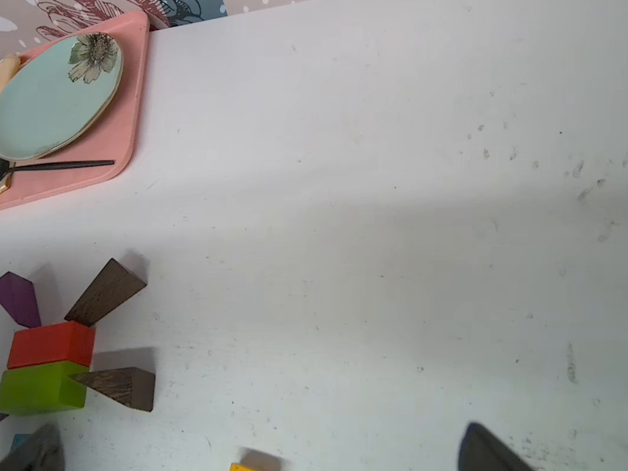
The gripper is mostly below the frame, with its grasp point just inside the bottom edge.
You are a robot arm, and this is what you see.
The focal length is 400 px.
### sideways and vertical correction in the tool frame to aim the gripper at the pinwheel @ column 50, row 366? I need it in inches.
The alignment correction needed for the pinwheel @ column 50, row 366 in the end effector's frame is 6.6 inches left and 5.8 inches down.

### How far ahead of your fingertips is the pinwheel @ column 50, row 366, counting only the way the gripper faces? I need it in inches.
Along the tool axis, the pinwheel @ column 50, row 366 sits beyond the tool tip by 6.5 inches.

